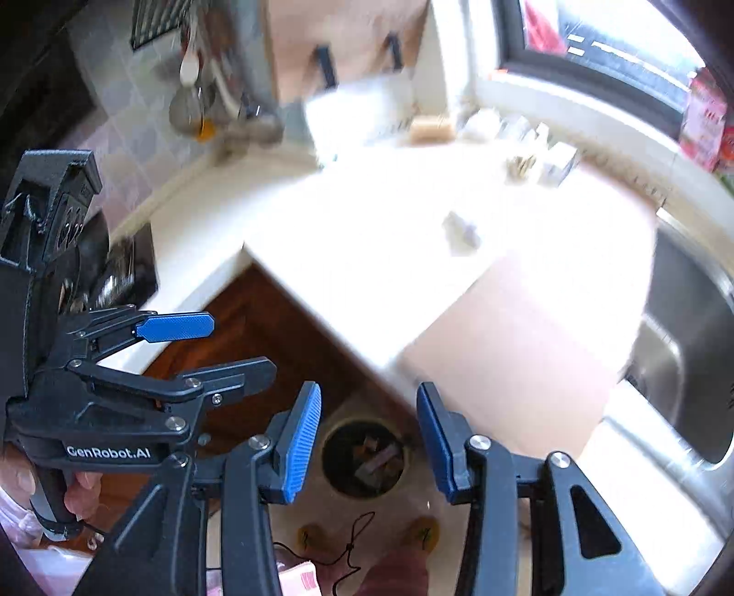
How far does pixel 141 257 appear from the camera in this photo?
1.429 ft

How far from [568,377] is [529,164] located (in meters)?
0.294

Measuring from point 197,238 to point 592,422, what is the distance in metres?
0.564

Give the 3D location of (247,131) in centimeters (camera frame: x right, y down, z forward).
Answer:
(-25.9, -39.3, 46.7)

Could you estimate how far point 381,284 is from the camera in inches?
10.28

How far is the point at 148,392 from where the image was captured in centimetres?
8.3

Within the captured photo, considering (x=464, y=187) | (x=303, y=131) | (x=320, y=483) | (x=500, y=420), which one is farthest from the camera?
(x=320, y=483)

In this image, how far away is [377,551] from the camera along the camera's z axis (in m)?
0.640

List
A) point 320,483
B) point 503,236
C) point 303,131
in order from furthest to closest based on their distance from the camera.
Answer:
point 320,483
point 303,131
point 503,236

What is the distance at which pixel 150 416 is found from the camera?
7.5cm

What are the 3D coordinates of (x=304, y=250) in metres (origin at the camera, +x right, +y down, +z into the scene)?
(-0.073, -0.074, 0.313)

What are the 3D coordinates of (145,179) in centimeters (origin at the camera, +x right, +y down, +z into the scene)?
(-64.1, -39.1, 54.6)

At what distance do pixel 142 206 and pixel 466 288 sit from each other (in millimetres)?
876

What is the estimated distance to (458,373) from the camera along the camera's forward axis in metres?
0.193

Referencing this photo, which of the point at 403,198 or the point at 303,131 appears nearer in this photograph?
the point at 403,198

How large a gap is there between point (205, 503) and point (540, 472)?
104 mm

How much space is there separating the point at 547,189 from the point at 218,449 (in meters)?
0.886

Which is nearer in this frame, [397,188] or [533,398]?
[533,398]

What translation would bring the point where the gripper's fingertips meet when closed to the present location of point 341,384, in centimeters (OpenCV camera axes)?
(-8.4, 18.5, 73.6)

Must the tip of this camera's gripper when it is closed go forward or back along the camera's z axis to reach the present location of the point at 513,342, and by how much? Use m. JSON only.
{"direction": "forward", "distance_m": 0.067}

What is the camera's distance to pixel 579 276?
21.2cm

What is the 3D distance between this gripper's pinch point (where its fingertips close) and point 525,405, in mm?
119

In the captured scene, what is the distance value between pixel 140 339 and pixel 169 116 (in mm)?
594

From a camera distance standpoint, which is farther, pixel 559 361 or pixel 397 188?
pixel 397 188

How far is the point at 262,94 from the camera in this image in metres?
0.368

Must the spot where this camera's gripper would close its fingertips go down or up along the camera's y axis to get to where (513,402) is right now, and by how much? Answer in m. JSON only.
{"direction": "down", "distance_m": 0.025}

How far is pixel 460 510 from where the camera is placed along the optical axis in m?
0.669
